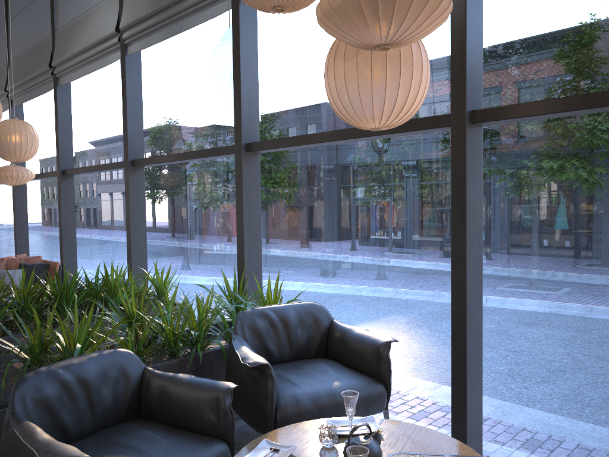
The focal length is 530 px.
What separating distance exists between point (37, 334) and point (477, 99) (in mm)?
2892

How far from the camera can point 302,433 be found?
251cm

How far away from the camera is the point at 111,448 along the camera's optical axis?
2.47 metres

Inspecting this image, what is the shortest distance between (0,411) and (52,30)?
5483 millimetres

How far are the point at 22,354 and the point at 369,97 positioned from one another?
2.65m

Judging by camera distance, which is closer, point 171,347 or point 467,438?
point 467,438

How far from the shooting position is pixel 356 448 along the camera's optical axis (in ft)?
6.16

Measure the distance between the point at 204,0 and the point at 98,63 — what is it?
2317 millimetres

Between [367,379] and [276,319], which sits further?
[276,319]

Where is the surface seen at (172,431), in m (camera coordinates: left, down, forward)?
(0.67, 1.03, 2.68)

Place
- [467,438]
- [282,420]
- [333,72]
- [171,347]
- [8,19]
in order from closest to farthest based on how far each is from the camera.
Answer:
[333,72] → [282,420] → [467,438] → [171,347] → [8,19]

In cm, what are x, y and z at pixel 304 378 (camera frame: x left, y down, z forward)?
(0, 90, 319)

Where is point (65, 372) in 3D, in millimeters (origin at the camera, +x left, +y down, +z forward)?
(1181, 711, 2609)

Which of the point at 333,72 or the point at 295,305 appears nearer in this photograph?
the point at 333,72

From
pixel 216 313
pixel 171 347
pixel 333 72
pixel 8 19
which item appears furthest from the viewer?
pixel 8 19

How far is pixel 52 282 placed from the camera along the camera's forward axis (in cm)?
450

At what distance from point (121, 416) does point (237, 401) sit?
0.65m

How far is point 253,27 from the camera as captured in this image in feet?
14.9

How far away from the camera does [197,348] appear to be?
11.0ft

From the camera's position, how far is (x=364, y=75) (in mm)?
2148

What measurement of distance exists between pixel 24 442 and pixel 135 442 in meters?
0.54

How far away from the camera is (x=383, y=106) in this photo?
2.19 m

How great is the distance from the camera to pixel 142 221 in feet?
20.0
